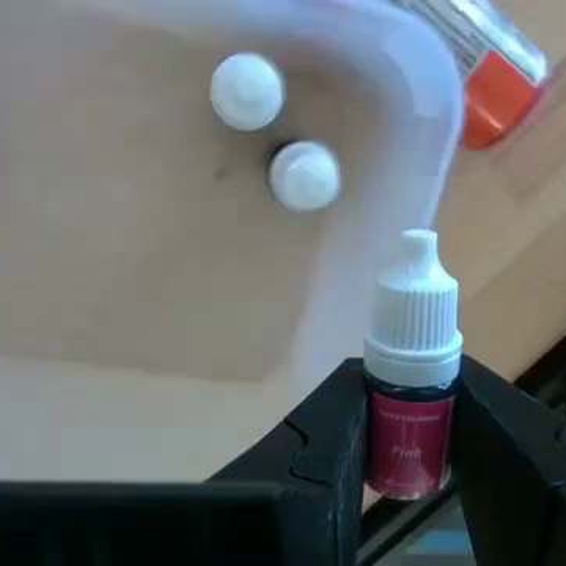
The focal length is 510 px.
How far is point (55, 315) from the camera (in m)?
0.17
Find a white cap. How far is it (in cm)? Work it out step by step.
Position in the image: (412, 340)
Endpoints: (413, 230), (413, 385)
Span in the image = 385 - 230 = 155 px
Physical span ≈ 2.7 cm
Depth = focal length · physical span / span in the image = 510 · 2.7 / 155 = 8.9 cm
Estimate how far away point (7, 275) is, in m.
0.16
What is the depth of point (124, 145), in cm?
15.3
